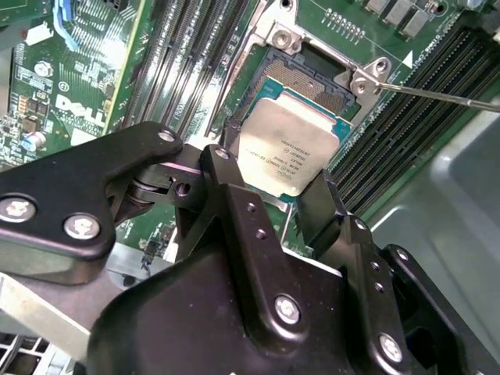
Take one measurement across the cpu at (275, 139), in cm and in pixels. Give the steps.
Actual span ≈ 4.5 cm
Edge pixels: (244, 121), (324, 167)
Apparent span = √((324 - 244)² + (167 - 121)²) = 92 px
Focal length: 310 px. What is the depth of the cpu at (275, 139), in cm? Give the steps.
Distance from the camera = focal length × actual span / apparent span = 310 × 4.5 / 92 = 15.2 cm
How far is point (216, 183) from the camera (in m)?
0.094
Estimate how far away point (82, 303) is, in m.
0.060
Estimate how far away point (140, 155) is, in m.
0.091
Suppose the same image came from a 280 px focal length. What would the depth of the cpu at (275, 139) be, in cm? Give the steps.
Distance from the camera = focal length × actual span / apparent span = 280 × 4.5 / 92 = 13.7 cm
